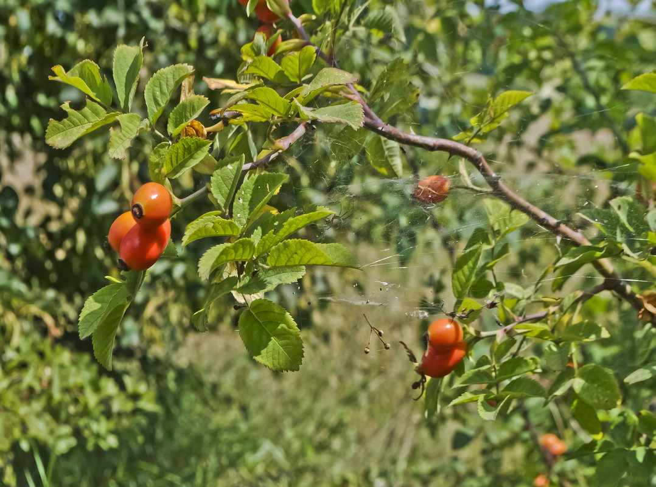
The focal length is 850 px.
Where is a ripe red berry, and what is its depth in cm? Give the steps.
Position in the image: (143, 246)
Edges: (118, 267), (170, 224)
Size in pixels = √((170 − 118)² + (267 − 224)²) = 67 px
Physical size ≈ 2.1 cm
Depth = focal length × physical size ÷ size in pixels = 850 × 2.1 ÷ 67 = 26.6 cm
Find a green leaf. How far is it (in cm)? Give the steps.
Position in the image: (310, 254)
Edges: (269, 253), (354, 258)
Size in pixels = √((354 − 269)² + (258 − 253)²) = 85 px
Physical size ≈ 2.5 cm
Depth = focal length × physical size ÷ size in pixels = 850 × 2.5 ÷ 85 = 25.0 cm
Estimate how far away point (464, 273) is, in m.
0.300
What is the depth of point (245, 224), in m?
0.264
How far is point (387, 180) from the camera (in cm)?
34.2
